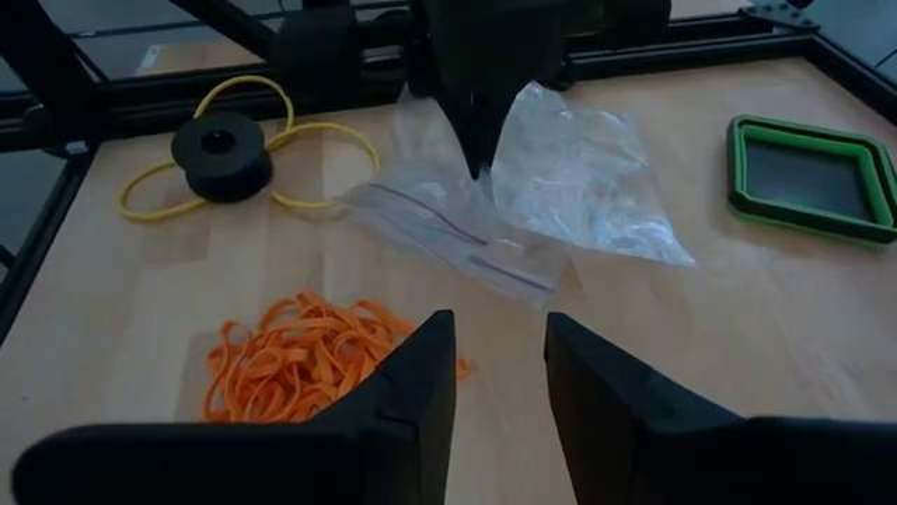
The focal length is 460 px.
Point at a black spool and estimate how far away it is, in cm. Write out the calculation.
Pixel: (219, 153)
Endpoints: (209, 114), (234, 201)
Span in the image = sqrt((234 - 209)^2 + (201 - 114)^2) = 91 px
Real span ≈ 7.2 cm
Depth = focal length * real span / span in the image = 460 * 7.2 / 91 = 36.4 cm
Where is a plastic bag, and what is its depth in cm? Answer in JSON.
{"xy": [571, 180], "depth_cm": 36.5}
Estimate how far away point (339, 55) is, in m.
0.216
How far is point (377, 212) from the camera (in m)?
0.353
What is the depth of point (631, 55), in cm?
46.5
